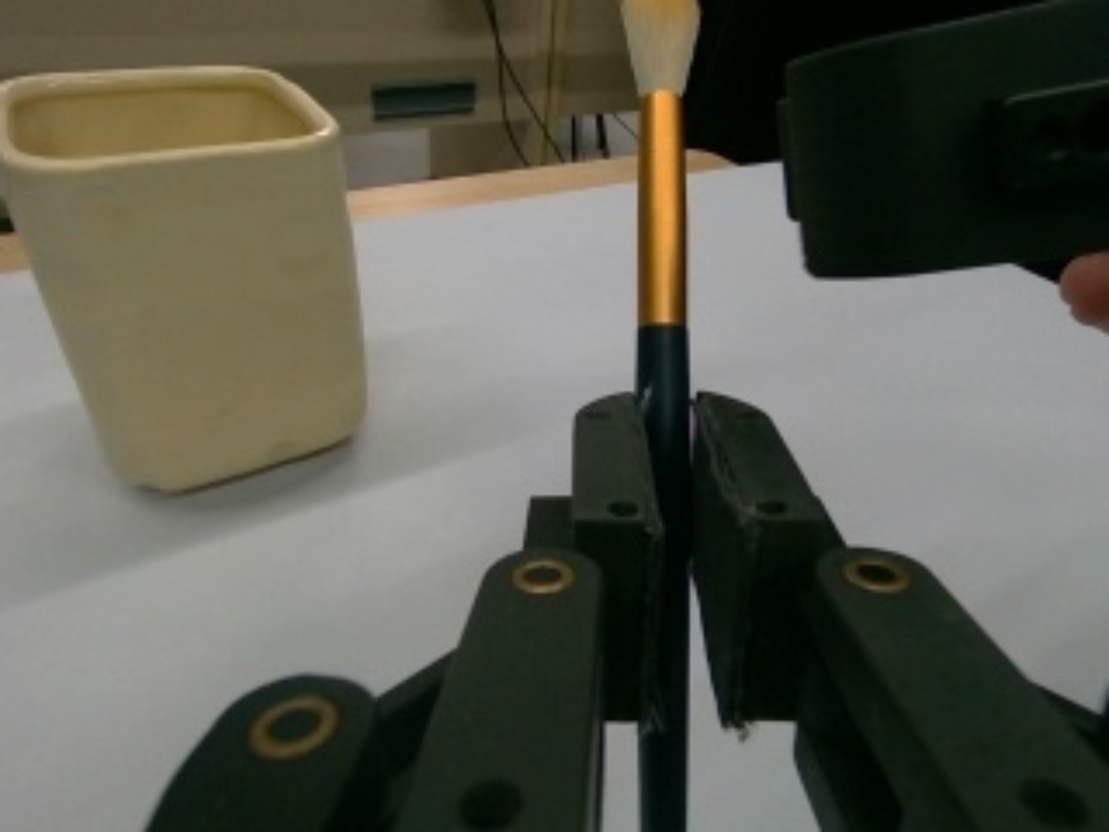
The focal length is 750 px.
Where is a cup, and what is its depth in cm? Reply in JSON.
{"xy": [168, 164], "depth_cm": 17.9}
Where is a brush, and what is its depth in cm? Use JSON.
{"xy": [667, 43], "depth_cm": 9.6}
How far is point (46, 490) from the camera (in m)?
0.236
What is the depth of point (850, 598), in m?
0.066
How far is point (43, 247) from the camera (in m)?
0.182
